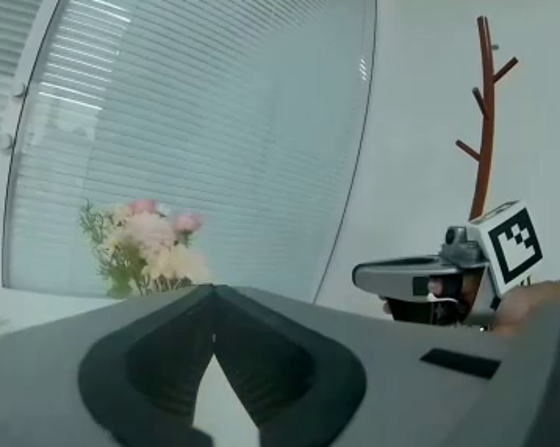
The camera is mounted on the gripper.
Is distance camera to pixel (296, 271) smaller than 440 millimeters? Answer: No.
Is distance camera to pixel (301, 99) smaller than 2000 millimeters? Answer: Yes.
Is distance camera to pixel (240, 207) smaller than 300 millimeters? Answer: No.
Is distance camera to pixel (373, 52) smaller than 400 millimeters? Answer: No.
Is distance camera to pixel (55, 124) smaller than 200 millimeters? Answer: No.
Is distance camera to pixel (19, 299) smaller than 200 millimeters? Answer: No.
